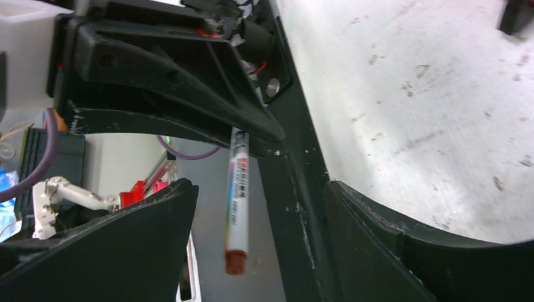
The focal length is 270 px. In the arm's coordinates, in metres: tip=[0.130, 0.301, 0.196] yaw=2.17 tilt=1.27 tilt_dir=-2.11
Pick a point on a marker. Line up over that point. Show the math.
Marker: at (236, 234)
Where the gripper would land: (259, 184)
Error right in the picture ≈ 0.012 m, ignoring height (the point only appears left of the landing spot because of the viewpoint)
Error up in the picture ≈ -0.024 m
Picture right, in the arm's axes = (cos(yaw), sin(yaw)) = (cos(2.17), sin(2.17)) = (-0.564, 0.826)
Picture up, in the arm's axes = (-sin(yaw), cos(yaw)) = (-0.826, -0.564)
Move = error right * picture right + error up * picture up = 0.012 * (-0.564, 0.826) + (-0.024) * (-0.826, -0.564) = (0.013, 0.023) m
Target = tip + move = (0.130, 0.301) + (0.013, 0.023) = (0.143, 0.324) m
Distance to move = sqrt(0.013^2 + 0.023^2) = 0.026 m
Lined up already (within 0.02 m)? 0.026 >= 0.02, so no
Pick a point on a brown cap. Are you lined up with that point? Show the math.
Brown cap: at (234, 256)
Where the gripper would land: (259, 184)
Error right in the picture ≈ 0.015 m, ignoring height (the point only appears left of the landing spot because of the viewpoint)
Error up in the picture ≈ -0.033 m
Picture right, in the arm's axes = (cos(yaw), sin(yaw)) = (cos(2.17), sin(2.17)) = (-0.564, 0.826)
Picture up, in the arm's axes = (-sin(yaw), cos(yaw)) = (-0.826, -0.564)
Move = error right * picture right + error up * picture up = 0.015 * (-0.564, 0.826) + (-0.033) * (-0.826, -0.564) = (0.019, 0.031) m
Target = tip + move = (0.130, 0.301) + (0.019, 0.031) = (0.149, 0.332) m
Distance to move = sqrt(0.019^2 + 0.031^2) = 0.036 m
Lined up (within 0.02 m)? 0.036 >= 0.02, so no
